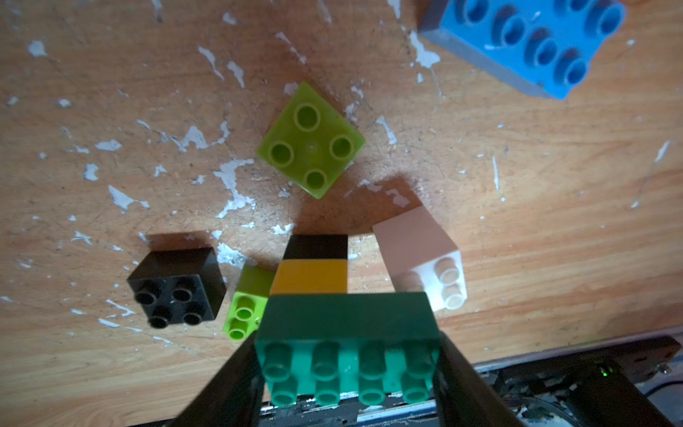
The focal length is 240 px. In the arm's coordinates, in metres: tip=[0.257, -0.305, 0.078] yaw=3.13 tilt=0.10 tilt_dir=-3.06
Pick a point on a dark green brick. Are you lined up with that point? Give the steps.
Dark green brick: at (347, 319)
Spot straight below the gripper: (345, 342)
Error right in the picture ≈ 0.001 m
Error up in the picture ≈ 0.016 m
Picture right, in the arm's axes = (cos(yaw), sin(yaw)) = (cos(3.13), sin(3.13)) = (-1.000, 0.012)
Picture up, in the arm's axes = (-sin(yaw), cos(yaw)) = (-0.012, -1.000)
Move = error right · picture right + error up · picture up = 0.001 · (-1.000, 0.012) + 0.016 · (-0.012, -1.000) = (-0.001, -0.016) m
New position = tip + move = (0.257, -0.305) + (-0.001, -0.016) = (0.256, -0.321) m
Length of the move = √((-0.001)² + (-0.016)²) = 0.016 m
Lined up (within 0.02 m)? 0.016 < 0.02, so yes
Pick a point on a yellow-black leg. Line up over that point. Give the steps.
Yellow-black leg: at (312, 273)
Spot straight below the gripper: (345, 342)
Error right in the picture ≈ -0.013 m
Error up in the picture ≈ 0.007 m
Picture right, in the arm's axes = (cos(yaw), sin(yaw)) = (cos(3.13), sin(3.13)) = (-1.000, 0.012)
Picture up, in the arm's axes = (-sin(yaw), cos(yaw)) = (-0.012, -1.000)
Move = error right · picture right + error up · picture up = -0.013 · (-1.000, 0.012) + 0.007 · (-0.012, -1.000) = (0.013, -0.007) m
New position = tip + move = (0.257, -0.305) + (0.013, -0.007) = (0.270, -0.312) m
Length of the move = √(0.013² + (-0.007)²) = 0.015 m
Lined up before the move (within 0.02 m)? 0.015 < 0.02, so yes
